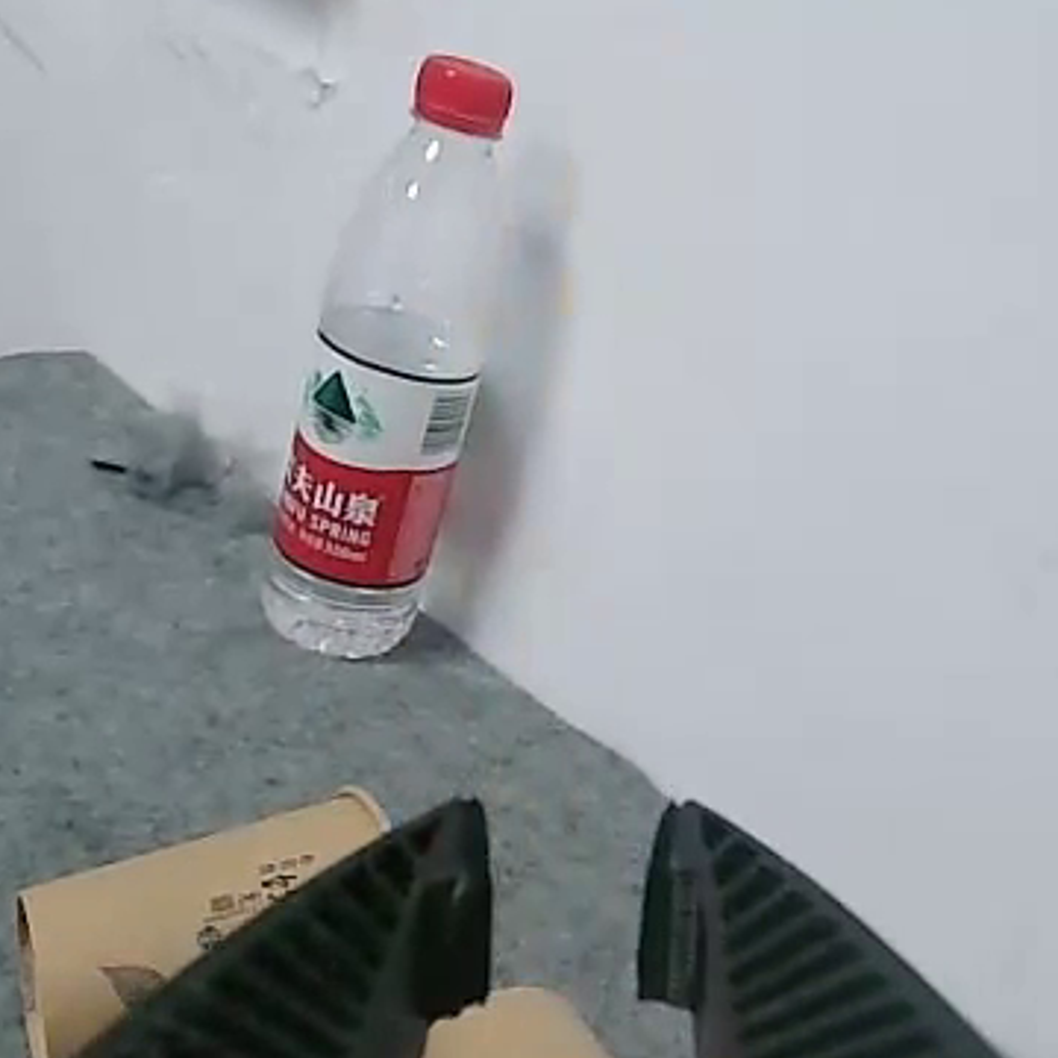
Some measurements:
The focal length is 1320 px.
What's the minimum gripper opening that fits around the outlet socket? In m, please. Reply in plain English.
No outlet socket in view, so I can't say.

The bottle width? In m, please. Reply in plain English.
Maybe 0.064 meters.

